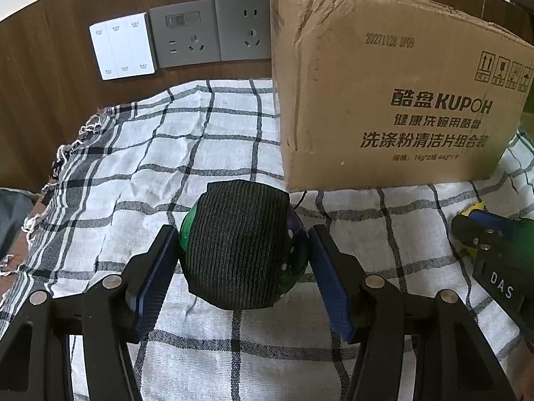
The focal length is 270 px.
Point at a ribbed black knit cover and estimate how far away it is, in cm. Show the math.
Position in the image: (232, 264)
Endpoints: (189, 236), (283, 253)
Size in pixels = √((283 − 189)² + (253 − 236)²) = 96 px
Actual size ≈ 3.5 cm
Depth = focal length × actual size / size in pixels = 270 × 3.5 / 96 = 9.8 cm
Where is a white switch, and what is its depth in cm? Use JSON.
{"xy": [120, 40], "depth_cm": 30.6}
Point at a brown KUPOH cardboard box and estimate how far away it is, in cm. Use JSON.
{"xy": [395, 90], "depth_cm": 14.6}
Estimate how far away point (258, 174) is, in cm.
22.8
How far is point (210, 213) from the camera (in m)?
0.101
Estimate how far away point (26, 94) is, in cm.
36.3
